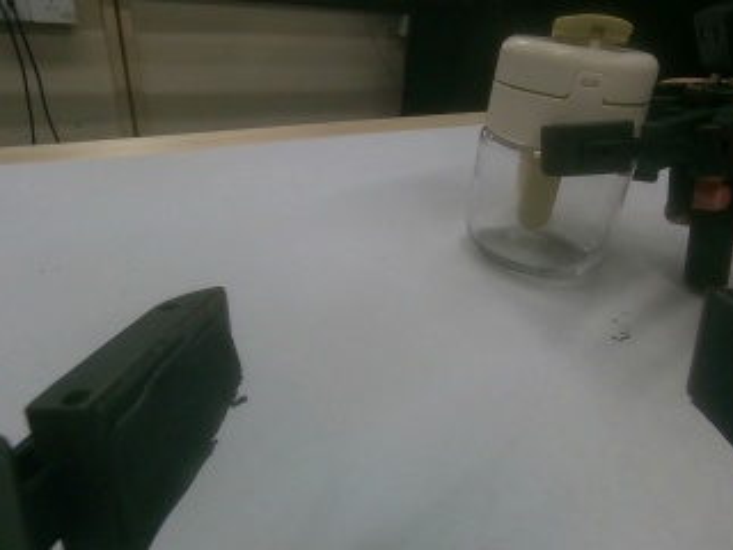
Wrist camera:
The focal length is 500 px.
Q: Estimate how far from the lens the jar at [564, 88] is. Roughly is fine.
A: 216 mm
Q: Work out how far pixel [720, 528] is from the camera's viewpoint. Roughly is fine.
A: 151 mm
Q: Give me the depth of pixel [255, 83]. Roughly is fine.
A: 1510 mm
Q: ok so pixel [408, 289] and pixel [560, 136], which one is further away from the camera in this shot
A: pixel [408, 289]
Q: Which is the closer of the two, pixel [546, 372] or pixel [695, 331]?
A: pixel [546, 372]
